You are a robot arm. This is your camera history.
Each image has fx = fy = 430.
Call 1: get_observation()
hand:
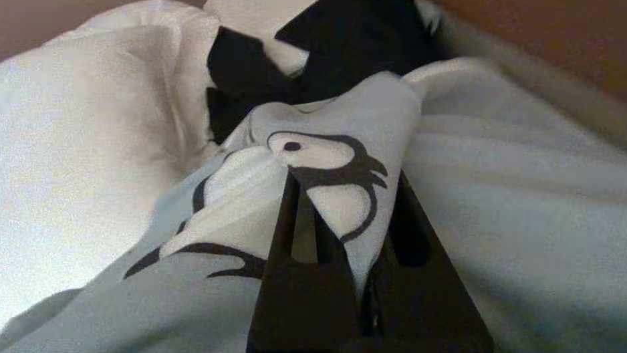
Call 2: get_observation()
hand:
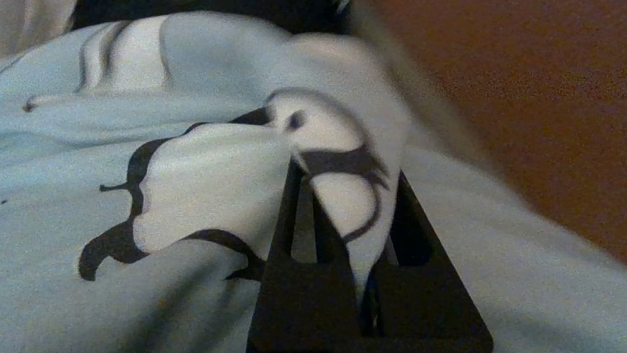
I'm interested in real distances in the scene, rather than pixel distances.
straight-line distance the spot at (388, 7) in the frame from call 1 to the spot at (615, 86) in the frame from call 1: 43 cm
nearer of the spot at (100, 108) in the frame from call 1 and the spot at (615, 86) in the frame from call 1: the spot at (615, 86) in the frame from call 1
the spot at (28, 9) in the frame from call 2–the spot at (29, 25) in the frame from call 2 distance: 3 cm
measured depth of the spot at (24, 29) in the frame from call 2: 68 cm
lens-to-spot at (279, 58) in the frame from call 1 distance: 81 cm
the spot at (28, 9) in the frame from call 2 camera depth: 70 cm
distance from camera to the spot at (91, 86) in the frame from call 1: 79 cm
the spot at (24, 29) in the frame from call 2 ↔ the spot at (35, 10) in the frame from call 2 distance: 6 cm
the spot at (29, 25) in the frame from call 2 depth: 69 cm
